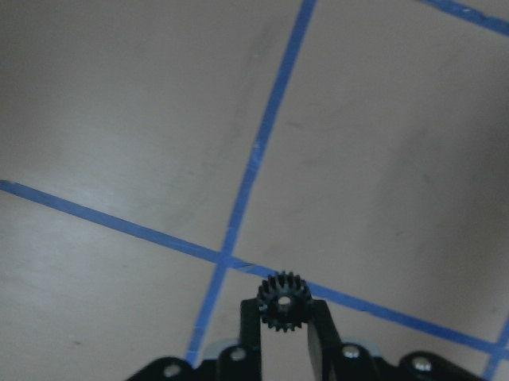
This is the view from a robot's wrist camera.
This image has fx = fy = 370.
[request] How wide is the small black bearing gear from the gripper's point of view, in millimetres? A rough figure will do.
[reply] It measures about 22mm.
